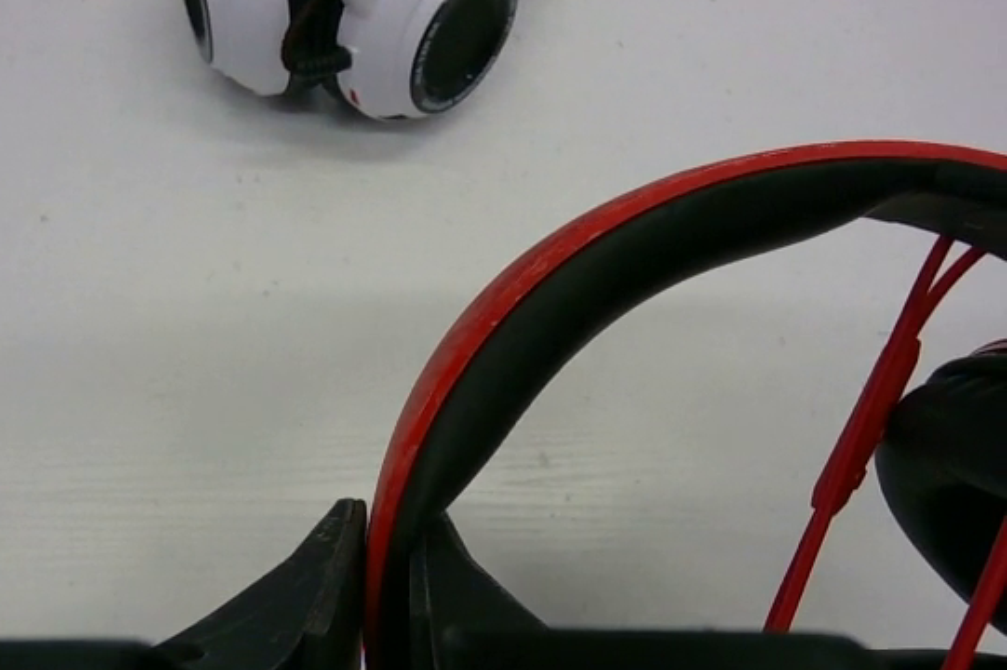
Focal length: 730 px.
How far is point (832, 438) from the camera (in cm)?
35.2
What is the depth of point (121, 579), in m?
0.284
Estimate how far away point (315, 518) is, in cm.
30.2
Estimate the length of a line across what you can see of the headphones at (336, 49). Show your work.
Physical size ≈ 13.3 cm
Edge pixels: (200, 49), (501, 49)
Apparent size = 501 − 200 = 301 px
